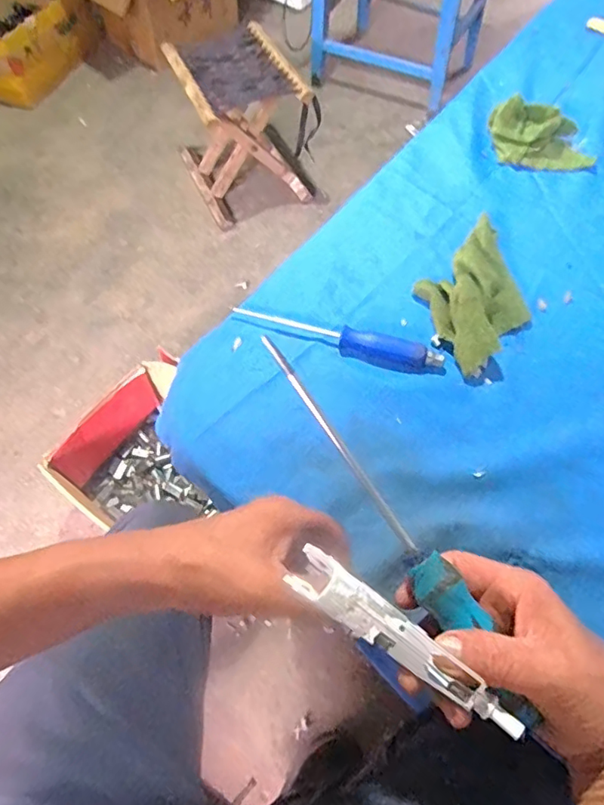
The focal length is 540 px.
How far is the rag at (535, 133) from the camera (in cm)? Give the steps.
Opposite edges: (489, 131), (595, 158)
True size ≈ 12.0 cm
Size in the image = √((595 − 489)² + (158 − 131)²) = 109 px
Distance = focal length × true size ÷ size in the image = 540 × 12.0 ÷ 109 = 59.4 cm
